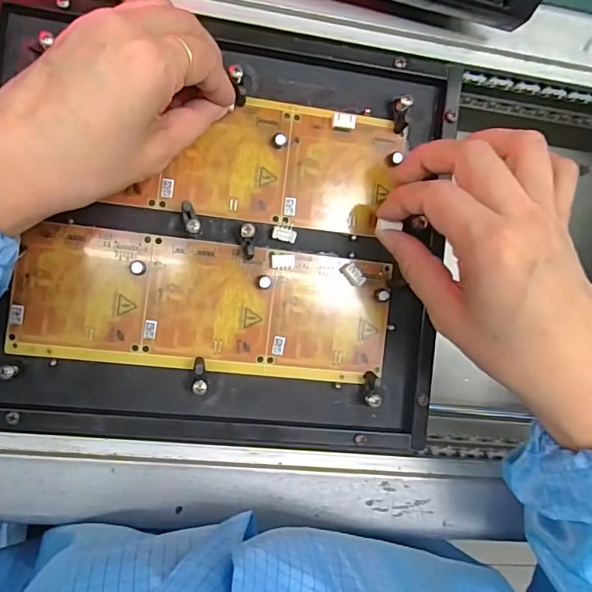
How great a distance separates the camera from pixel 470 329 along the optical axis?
0.762 feet

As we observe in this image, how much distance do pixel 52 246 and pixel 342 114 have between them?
0.18m

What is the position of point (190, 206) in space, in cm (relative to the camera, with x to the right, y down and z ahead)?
(-5.9, -5.0, 26.5)

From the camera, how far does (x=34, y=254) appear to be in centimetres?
25.6

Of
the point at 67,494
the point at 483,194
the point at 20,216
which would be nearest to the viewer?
the point at 20,216

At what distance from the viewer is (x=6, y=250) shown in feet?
0.65

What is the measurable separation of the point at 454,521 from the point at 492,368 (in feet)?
0.42

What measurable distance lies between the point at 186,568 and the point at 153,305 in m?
0.14

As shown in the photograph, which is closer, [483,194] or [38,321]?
[483,194]

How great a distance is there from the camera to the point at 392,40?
0.29 m

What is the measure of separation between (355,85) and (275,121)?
54 millimetres

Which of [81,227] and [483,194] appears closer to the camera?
[483,194]

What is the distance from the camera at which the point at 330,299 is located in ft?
0.96

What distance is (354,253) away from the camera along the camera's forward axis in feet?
0.96

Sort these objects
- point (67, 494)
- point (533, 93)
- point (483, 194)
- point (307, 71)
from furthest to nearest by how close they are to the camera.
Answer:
point (533, 93)
point (307, 71)
point (67, 494)
point (483, 194)

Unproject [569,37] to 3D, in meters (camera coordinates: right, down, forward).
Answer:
(0.170, -0.161, 0.304)

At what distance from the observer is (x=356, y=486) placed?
0.953 feet

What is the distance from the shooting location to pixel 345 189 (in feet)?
0.95

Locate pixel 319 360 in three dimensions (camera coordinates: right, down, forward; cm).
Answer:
(1.3, 3.8, 29.2)

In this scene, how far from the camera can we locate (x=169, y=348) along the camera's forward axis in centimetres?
27.4

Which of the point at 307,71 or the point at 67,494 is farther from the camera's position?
the point at 307,71

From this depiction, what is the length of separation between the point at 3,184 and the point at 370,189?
0.639 ft

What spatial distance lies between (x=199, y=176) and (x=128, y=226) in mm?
50
